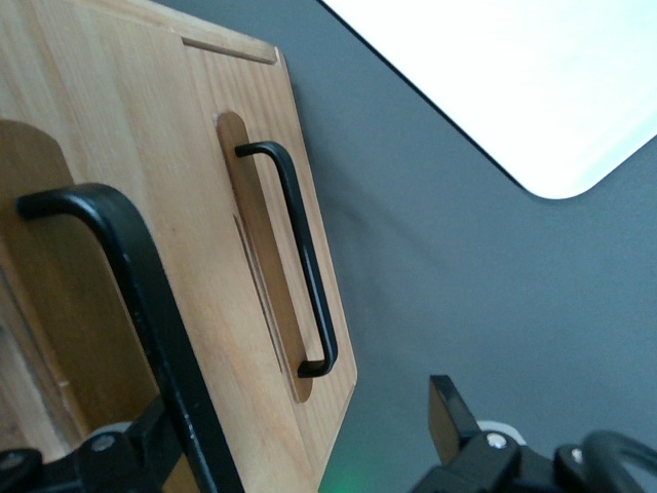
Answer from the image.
Along the depth axis, the surface at (344, 48) lies beyond the surface at (198, 32) by 10.4 centimetres.
The range from the camera to the surface at (362, 80) is 33.9 centimetres.
The depth of the surface at (248, 155) is 25.0 centimetres.
Relative to the camera, the surface at (158, 190) sits at a depth of 17.7 centimetres.
The camera's distance to the surface at (176, 285) comes out to 17.9 centimetres.
Straight-line distance, the surface at (158, 190) to the surface at (344, 48): 23.0 centimetres.
The distance from the surface at (176, 285) to the surface at (101, 173) is 5.7 centimetres.
